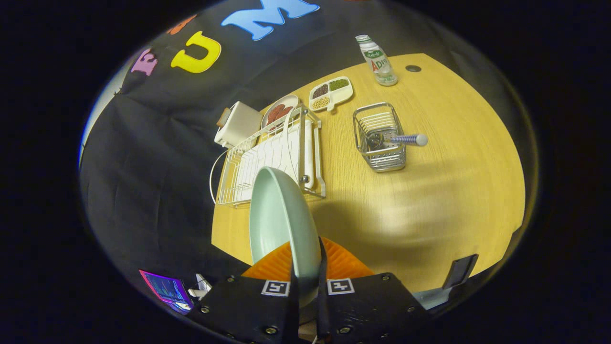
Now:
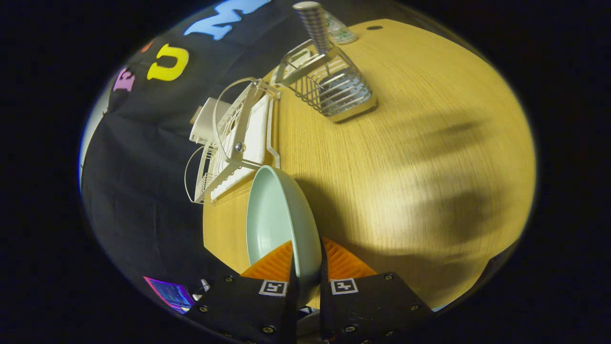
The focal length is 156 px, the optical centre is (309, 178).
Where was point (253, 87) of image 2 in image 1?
[303, 114]
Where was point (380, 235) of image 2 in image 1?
[394, 244]
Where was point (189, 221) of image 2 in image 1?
[194, 215]
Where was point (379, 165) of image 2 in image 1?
[399, 206]
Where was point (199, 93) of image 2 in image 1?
[223, 92]
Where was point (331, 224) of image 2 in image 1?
[366, 237]
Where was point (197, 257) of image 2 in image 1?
[196, 251]
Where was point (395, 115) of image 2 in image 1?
[414, 175]
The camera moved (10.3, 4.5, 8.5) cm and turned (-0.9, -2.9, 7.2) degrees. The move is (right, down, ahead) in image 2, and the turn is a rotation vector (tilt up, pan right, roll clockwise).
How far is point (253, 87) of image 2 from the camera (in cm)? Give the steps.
Same point in image 1: (303, 114)
Lens distortion: too large to triangulate
Estimated depth ≈ 27.0 cm
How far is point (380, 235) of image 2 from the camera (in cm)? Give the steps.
Same point in image 1: (394, 244)
Lens distortion: too large to triangulate
Estimated depth ≈ 11.9 cm
